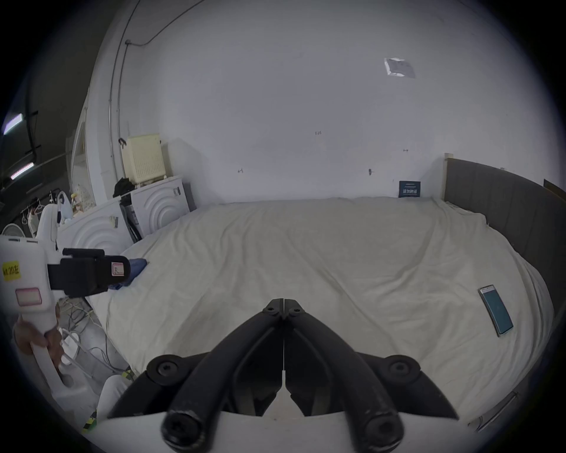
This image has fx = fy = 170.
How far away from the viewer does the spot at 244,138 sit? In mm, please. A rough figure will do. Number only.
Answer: 1163
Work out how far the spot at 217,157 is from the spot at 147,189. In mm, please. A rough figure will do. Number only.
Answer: 648
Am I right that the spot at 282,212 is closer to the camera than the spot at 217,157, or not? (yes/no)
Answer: yes
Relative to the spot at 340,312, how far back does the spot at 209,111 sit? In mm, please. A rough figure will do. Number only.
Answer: 814
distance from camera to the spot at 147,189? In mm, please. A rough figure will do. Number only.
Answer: 1002
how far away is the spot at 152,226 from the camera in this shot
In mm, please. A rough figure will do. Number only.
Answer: 1061
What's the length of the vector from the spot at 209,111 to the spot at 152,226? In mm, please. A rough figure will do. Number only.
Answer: 1069
